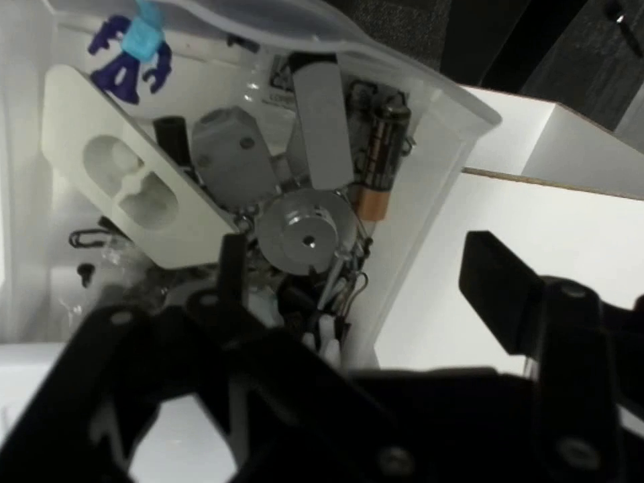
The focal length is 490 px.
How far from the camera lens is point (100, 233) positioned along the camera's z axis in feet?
0.659

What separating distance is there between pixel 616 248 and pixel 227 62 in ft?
1.182

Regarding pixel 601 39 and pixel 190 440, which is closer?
pixel 190 440

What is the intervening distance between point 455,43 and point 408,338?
2.637 ft

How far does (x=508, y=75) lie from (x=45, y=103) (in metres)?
0.960

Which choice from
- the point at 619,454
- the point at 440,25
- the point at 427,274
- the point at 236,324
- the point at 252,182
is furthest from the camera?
the point at 440,25

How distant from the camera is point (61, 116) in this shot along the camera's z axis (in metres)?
0.166

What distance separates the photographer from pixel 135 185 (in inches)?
6.94

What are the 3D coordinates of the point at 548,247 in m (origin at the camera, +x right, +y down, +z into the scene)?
(0.175, 0.004, 0.398)

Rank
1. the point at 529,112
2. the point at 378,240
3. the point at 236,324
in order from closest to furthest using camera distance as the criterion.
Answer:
the point at 236,324
the point at 378,240
the point at 529,112

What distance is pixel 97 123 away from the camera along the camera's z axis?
0.168 m

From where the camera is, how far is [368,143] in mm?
197

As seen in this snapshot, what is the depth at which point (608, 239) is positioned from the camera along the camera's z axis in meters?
0.403

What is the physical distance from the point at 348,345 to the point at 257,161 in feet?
0.326

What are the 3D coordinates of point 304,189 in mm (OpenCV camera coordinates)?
(-7, -21, 201)

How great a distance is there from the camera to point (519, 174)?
0.706 meters

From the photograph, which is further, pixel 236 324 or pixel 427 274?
pixel 427 274

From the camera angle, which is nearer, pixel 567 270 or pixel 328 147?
pixel 328 147

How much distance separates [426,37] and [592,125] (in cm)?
57.1

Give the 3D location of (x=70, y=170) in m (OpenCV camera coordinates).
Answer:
(-0.092, -0.026, 0.174)

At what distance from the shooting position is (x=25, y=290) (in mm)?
187

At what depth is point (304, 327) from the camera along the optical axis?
0.229 m

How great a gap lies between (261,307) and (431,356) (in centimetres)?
27.6
